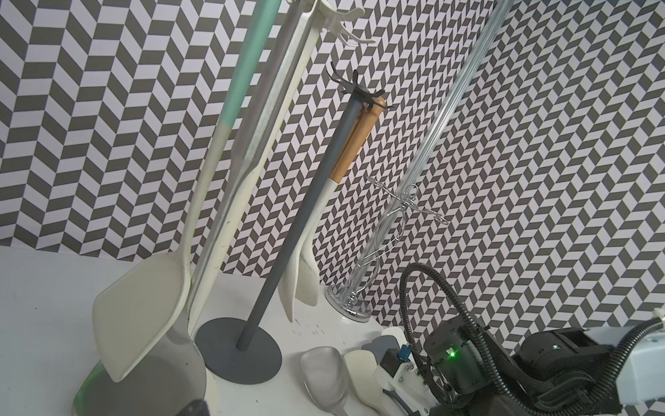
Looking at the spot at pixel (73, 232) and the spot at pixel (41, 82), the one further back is the spot at pixel (73, 232).
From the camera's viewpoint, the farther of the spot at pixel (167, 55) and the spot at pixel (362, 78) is the spot at pixel (362, 78).
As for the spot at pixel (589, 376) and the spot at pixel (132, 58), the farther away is the spot at pixel (132, 58).
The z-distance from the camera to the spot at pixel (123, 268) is 49.0 cm.
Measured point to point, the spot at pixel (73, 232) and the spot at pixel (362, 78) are 61.4 cm apart.
